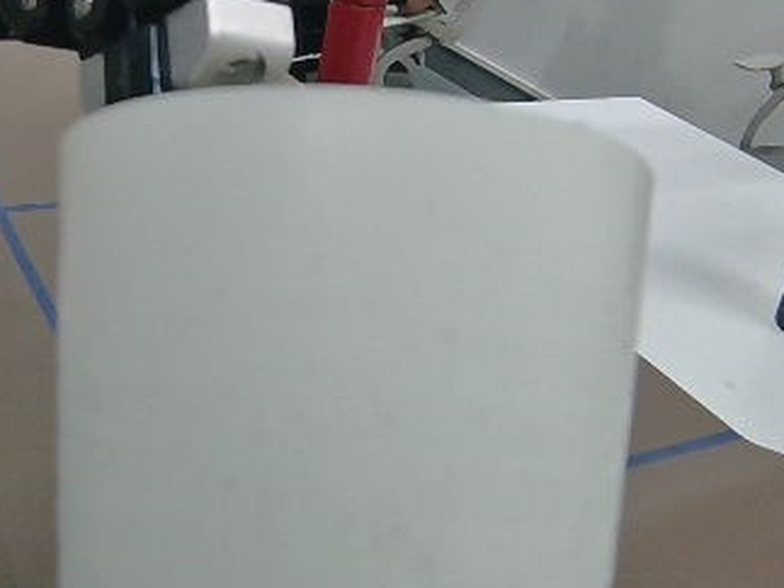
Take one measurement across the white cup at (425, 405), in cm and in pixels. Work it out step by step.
Real size ≈ 7.6 cm
Endpoints: (57, 405), (632, 405)
Size in pixels = 632 - 57 = 575 px
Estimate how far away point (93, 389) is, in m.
0.14
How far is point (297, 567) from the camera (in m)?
0.13
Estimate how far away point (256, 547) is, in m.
0.13
